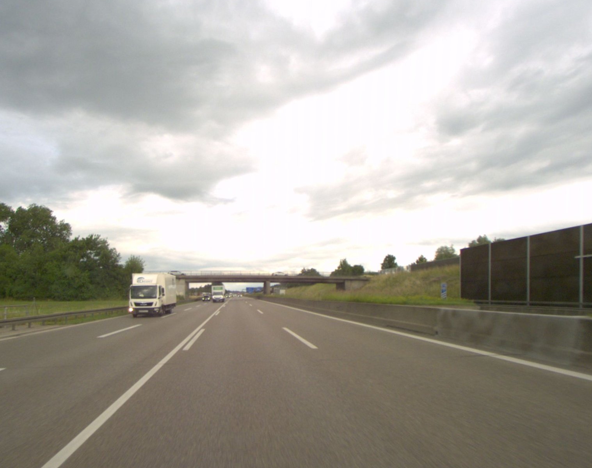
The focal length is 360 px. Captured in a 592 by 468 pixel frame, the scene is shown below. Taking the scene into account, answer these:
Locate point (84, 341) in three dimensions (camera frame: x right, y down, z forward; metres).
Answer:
(-8.16, 4.01, 12.00)

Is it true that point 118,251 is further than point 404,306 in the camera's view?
Yes

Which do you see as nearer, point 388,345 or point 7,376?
point 7,376

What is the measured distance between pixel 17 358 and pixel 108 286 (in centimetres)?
6797

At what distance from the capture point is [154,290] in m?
25.8

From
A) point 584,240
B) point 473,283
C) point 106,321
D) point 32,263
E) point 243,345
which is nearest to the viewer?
point 243,345

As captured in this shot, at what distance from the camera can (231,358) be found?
8.63 meters

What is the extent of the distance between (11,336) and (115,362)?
929 cm

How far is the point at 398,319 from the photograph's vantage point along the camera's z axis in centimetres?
1473

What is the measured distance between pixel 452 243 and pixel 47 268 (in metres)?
80.7

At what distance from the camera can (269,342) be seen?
11.8 metres

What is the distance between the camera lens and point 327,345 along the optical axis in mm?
10946

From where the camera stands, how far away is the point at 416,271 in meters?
78.4

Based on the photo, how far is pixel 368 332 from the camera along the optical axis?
46.7ft

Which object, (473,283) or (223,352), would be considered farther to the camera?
(473,283)

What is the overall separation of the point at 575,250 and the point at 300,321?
2577cm

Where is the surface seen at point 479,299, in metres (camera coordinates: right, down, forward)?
(19.18, 7.42, 41.93)

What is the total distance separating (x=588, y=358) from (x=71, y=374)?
10.2m

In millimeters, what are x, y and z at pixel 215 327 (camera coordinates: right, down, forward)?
(-4090, 4615, 16914)

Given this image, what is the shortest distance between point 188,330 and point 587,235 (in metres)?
32.2

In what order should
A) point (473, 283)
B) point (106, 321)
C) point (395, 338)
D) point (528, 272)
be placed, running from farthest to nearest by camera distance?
point (473, 283) → point (528, 272) → point (106, 321) → point (395, 338)

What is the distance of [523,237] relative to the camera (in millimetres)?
38702

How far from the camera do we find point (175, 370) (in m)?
7.14
